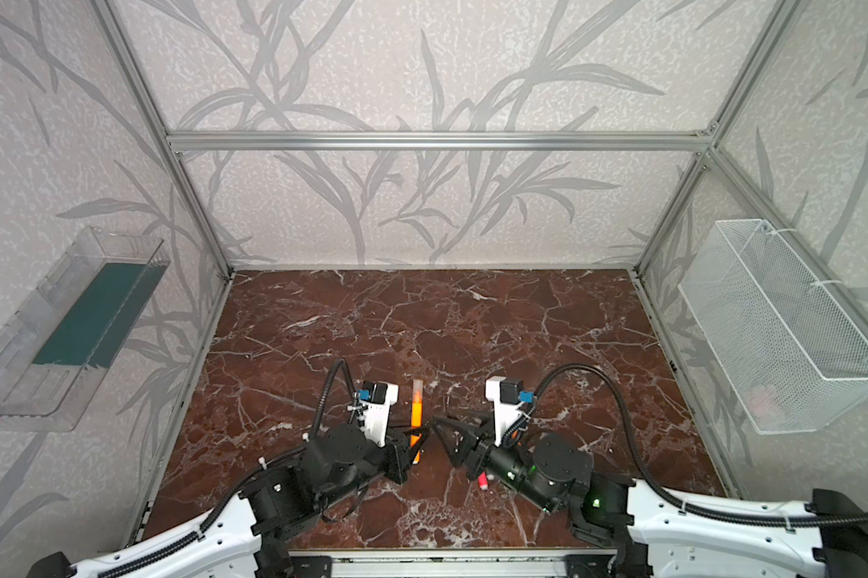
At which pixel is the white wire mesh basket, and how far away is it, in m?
(783, 368), 0.785 m
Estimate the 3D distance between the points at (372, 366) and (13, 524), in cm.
64.8
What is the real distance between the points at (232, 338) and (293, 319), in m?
0.151
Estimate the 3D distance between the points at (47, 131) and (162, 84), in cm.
27.3
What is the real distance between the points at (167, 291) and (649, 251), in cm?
124.7
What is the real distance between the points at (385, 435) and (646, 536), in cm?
35.2
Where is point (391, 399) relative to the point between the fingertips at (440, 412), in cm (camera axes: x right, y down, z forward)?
-7.5, -2.8, -3.1
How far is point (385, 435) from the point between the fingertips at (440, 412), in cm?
9.8
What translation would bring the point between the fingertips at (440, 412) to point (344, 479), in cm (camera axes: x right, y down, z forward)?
-13.0, 5.6, -12.3
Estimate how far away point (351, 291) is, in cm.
119.0
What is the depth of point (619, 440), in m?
0.921
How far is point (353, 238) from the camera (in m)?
1.211
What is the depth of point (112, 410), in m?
0.826
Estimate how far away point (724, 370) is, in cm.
79.6
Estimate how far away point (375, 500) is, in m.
0.839
